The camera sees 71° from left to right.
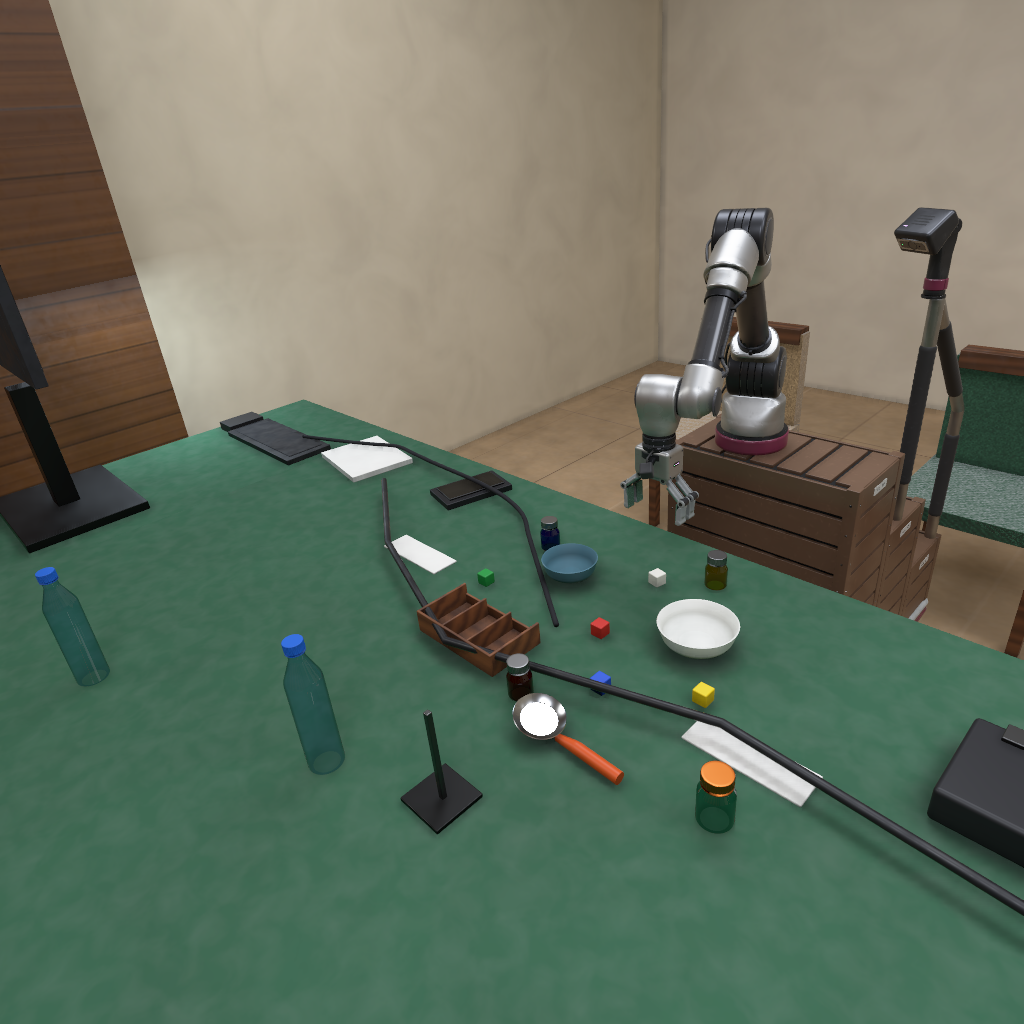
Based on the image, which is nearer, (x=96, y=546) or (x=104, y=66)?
(x=96, y=546)

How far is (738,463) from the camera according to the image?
176.3cm

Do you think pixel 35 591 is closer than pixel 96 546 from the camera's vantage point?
Yes

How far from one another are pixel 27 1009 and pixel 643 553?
1.29 meters

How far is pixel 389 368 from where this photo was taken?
3.72m

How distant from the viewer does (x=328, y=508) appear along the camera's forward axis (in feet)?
6.50

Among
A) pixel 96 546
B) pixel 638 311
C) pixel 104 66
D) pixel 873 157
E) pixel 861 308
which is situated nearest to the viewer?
pixel 96 546

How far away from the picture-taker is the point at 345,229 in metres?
3.32

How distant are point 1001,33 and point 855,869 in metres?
4.01

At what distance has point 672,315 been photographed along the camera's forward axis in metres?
5.14

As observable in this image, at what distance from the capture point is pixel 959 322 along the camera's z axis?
3.86m

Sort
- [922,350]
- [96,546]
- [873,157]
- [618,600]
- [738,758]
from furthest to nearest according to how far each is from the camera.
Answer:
[873,157]
[96,546]
[922,350]
[618,600]
[738,758]

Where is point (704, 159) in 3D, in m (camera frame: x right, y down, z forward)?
(1.226, -2.245, 4.527)

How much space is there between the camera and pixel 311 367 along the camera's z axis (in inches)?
134.05

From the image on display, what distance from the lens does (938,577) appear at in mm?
2694

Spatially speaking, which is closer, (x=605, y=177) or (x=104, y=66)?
(x=104, y=66)

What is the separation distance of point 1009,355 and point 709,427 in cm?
114.5

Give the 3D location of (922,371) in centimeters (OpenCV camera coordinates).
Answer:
(97.8, -33.5, 169.4)

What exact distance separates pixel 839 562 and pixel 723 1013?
1114 millimetres

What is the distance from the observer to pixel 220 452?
7.974 feet

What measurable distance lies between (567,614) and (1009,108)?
11.912 feet

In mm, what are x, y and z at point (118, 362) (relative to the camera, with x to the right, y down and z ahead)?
(-1349, -512, 2436)

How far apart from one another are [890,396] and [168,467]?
155.42 inches
